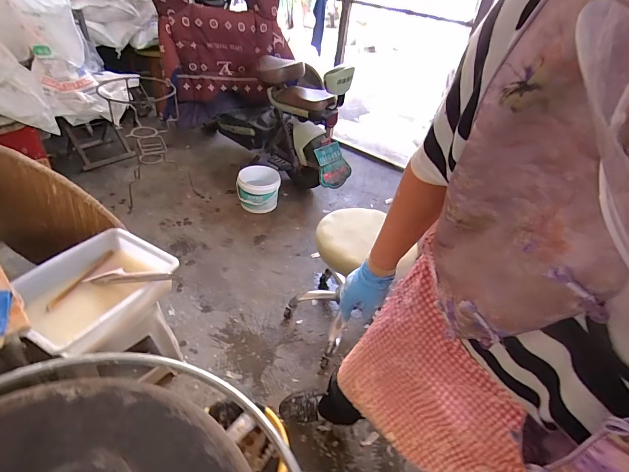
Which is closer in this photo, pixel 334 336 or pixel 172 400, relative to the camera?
pixel 172 400

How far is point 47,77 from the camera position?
1805mm

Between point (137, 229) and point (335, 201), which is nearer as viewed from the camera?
point (137, 229)

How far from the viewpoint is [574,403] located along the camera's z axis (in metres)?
0.25

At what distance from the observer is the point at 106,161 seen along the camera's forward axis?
7.235 feet

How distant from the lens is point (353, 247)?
108.7 cm

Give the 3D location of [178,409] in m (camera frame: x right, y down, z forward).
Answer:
(-0.212, 0.270, 0.535)

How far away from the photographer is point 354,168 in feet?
7.91

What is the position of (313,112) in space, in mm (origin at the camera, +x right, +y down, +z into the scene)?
(-4, -616, 1721)

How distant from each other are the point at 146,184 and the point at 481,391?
6.688 ft

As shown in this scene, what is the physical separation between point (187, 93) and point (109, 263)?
55.04 inches

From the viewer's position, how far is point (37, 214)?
112.7 cm

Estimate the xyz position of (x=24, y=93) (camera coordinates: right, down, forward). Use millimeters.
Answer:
(-1420, -697, 1682)

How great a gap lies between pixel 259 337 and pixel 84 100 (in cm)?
162.6

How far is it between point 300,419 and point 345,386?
0.41 metres

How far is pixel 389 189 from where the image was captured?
2.21m

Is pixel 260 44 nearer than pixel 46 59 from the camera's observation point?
No

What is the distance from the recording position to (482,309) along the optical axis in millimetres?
278

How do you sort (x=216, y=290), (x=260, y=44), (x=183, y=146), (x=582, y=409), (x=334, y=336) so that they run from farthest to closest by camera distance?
(x=183, y=146) > (x=260, y=44) > (x=216, y=290) > (x=334, y=336) > (x=582, y=409)

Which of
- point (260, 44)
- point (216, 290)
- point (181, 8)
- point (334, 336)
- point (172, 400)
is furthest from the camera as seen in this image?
point (260, 44)

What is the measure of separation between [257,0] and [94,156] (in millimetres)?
1435

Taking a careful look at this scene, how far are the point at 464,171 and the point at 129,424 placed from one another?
22.39 inches

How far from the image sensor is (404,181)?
48.6cm
